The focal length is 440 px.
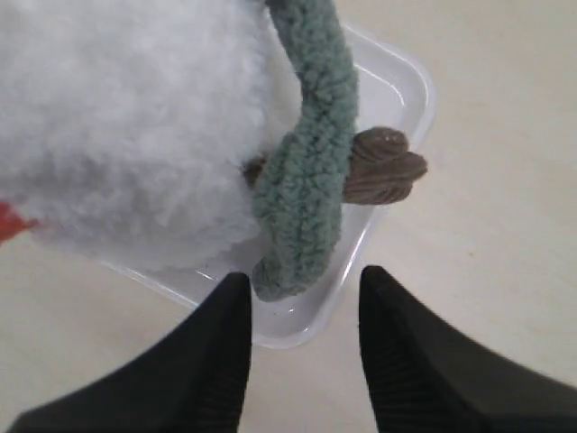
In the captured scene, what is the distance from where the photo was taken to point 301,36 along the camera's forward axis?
11.0cm

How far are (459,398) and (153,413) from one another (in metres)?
0.039

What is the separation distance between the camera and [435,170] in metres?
0.280

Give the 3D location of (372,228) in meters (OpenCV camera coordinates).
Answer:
(0.053, 0.019, 0.275)

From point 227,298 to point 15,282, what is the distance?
21.8 cm

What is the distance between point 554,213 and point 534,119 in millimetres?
61

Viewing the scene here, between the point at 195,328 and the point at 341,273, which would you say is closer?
the point at 195,328

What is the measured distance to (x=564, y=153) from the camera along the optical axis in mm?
286

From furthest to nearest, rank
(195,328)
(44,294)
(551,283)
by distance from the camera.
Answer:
(551,283) > (44,294) > (195,328)

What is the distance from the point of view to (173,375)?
68 mm

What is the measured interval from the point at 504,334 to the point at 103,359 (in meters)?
0.243

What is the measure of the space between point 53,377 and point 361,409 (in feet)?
0.596

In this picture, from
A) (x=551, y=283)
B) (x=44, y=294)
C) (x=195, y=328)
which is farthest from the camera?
(x=551, y=283)

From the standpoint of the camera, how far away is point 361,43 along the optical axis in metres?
0.280

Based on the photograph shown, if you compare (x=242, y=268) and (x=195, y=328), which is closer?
(x=195, y=328)

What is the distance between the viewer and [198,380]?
0.216 ft

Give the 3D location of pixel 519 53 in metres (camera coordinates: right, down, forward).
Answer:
(0.149, -0.093, 0.287)

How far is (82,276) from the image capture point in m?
0.262

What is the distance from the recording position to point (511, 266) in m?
0.281

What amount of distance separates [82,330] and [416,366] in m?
0.241

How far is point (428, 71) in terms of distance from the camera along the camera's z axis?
0.926 ft

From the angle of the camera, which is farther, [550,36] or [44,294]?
[550,36]

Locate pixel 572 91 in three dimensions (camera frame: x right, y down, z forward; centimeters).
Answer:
(18.3, -6.9, 28.9)
